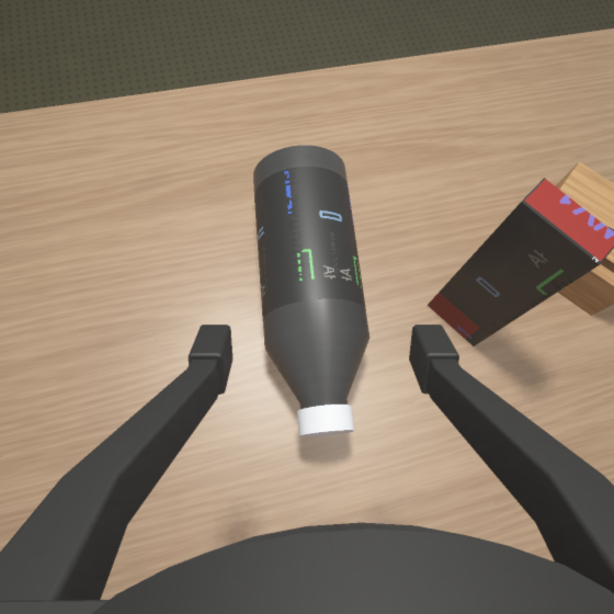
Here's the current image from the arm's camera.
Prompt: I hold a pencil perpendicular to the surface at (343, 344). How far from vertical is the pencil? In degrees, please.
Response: ~37°

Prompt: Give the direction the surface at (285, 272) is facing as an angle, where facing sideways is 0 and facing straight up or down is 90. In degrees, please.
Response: ~57°

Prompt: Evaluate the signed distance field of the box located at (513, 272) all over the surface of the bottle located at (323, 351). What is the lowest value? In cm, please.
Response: ~4.9 cm

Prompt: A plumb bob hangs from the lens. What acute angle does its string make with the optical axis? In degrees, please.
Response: ~20°

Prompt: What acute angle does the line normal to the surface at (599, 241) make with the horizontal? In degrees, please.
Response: ~90°

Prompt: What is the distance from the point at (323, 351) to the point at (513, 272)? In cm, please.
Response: ~10.1 cm

